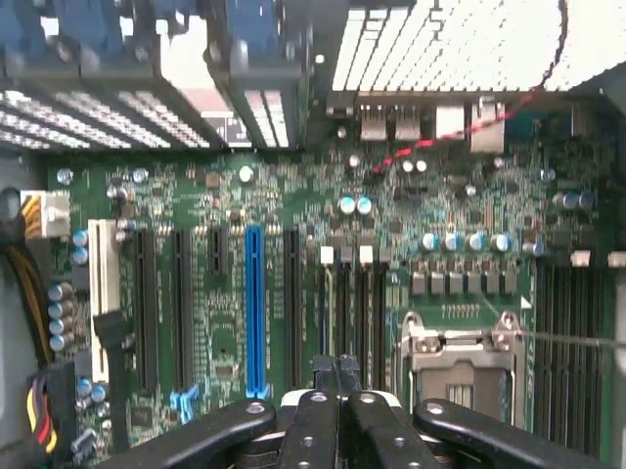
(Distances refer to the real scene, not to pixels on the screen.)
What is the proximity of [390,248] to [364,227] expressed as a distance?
0.019 meters

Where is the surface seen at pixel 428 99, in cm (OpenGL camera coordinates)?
(5.6, 6.8, -18.5)

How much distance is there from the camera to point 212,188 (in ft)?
0.702

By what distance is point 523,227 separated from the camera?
0.219 metres

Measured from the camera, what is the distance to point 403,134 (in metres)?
0.200

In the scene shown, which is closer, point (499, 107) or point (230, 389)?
point (499, 107)

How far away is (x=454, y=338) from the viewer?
0.216m

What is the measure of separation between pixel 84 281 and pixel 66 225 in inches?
1.28

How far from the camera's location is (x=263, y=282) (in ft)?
0.698

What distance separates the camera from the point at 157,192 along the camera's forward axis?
0.214 m

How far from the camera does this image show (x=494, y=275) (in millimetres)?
214

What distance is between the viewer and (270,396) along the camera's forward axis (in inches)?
8.60

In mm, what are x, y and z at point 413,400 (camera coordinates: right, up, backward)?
(58, -92, -218)

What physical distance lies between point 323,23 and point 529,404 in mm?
230

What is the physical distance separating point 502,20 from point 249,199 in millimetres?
143

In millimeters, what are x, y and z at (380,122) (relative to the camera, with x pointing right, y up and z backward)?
(36, 60, -199)

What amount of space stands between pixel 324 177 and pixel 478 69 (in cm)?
9.3

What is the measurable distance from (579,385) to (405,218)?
141 mm

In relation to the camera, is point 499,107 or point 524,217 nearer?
point 499,107

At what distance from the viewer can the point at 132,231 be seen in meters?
0.208
